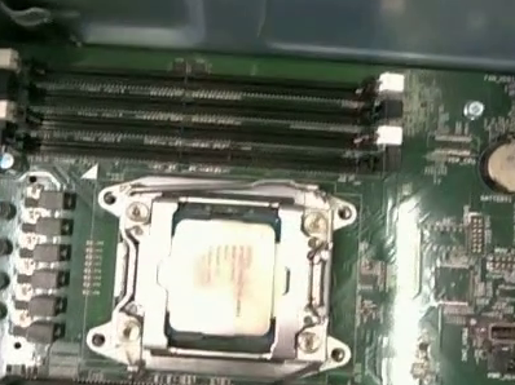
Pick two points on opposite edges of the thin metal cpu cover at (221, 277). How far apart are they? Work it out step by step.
True size ≈ 7.6 cm
Endpoints: (217, 375), (226, 180)
Size in the image = √((226 − 217)² + (375 − 180)²) = 195 px
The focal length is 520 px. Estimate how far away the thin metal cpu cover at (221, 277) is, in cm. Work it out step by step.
Depth = focal length × true size ÷ size in the image = 520 × 7.6 ÷ 195 = 20.3 cm
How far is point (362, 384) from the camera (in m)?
0.202
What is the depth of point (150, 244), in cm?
19.8
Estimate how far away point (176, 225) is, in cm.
20.0
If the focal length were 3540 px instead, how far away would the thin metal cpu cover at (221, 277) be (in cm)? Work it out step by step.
Depth = focal length × true size ÷ size in the image = 3540 × 7.6 ÷ 195 = 138.0 cm
